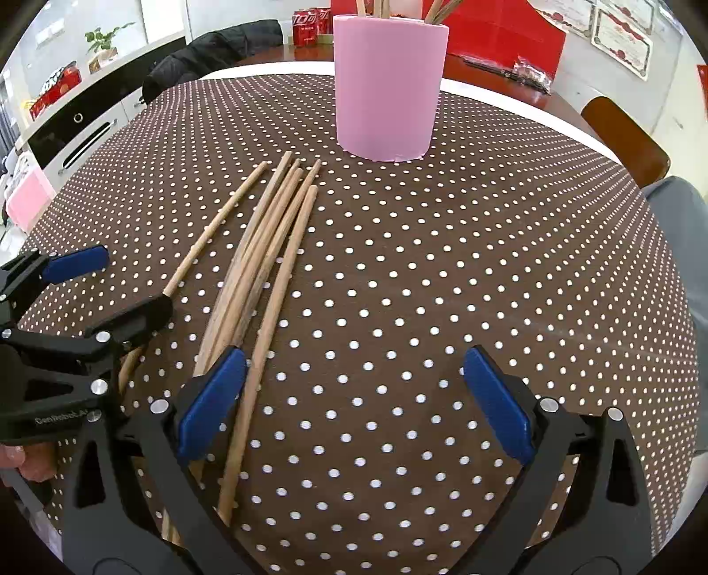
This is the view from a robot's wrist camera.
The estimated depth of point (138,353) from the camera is 11.0 centimeters.
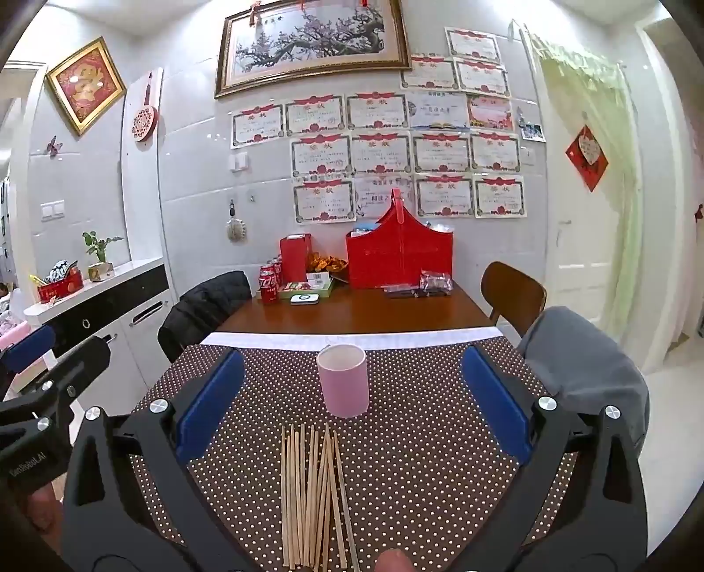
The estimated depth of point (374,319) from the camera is 79.4 centimeters.
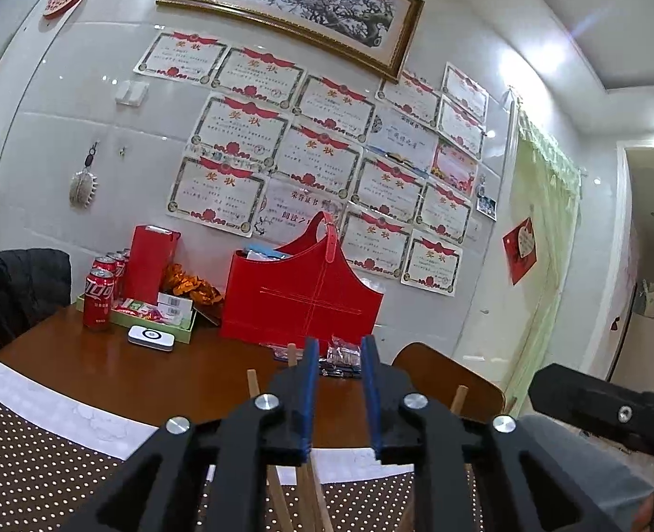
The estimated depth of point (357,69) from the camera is 88.0 centimeters.
